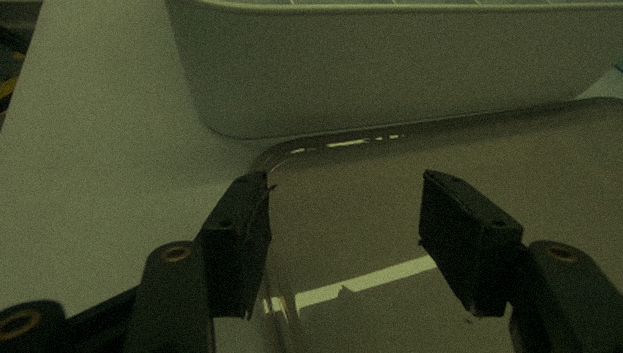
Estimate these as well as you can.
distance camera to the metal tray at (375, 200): 16.6 cm
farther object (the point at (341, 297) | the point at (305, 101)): the point at (305, 101)
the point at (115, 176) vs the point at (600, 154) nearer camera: the point at (115, 176)
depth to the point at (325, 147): 18.4 cm
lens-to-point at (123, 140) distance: 17.0 cm
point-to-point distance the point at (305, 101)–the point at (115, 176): 10.1 cm
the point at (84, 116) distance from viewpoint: 17.7 cm
